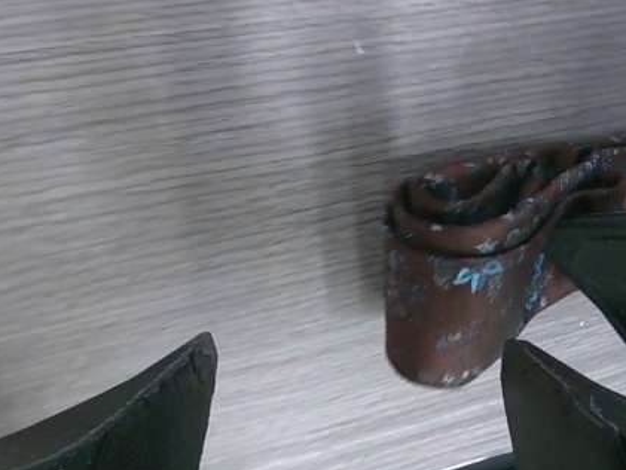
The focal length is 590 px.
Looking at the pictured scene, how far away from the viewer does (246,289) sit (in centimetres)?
19.5

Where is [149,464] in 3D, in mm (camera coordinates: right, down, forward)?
(-28, 40, 101)

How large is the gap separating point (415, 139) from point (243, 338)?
0.289 ft

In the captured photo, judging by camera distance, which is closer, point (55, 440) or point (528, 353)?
point (55, 440)

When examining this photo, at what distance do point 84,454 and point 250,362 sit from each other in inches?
4.95

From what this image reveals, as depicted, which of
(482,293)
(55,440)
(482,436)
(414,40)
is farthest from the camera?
(482,436)

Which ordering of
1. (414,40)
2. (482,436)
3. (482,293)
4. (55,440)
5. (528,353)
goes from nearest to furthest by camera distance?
(55,440)
(528,353)
(482,293)
(414,40)
(482,436)

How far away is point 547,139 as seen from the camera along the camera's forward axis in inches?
7.84

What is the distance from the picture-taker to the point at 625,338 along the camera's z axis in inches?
6.43

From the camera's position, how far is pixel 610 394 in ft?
0.31

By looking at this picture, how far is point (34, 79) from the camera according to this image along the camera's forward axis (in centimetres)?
16.4

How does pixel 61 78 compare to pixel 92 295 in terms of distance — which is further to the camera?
pixel 92 295

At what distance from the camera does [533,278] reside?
174 millimetres

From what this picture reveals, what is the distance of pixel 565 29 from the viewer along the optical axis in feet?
0.61

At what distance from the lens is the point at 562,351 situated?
0.23 m

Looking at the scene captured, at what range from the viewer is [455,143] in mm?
193

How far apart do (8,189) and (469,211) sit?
0.421 feet

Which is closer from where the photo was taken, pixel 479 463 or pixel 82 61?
pixel 82 61

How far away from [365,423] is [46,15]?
0.551 ft

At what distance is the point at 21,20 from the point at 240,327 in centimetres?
10.6

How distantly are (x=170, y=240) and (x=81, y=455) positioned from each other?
0.11 metres

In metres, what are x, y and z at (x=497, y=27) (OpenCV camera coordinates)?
(0.058, -0.065, 0.183)

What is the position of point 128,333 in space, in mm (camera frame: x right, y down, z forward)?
(-58, 32, 191)
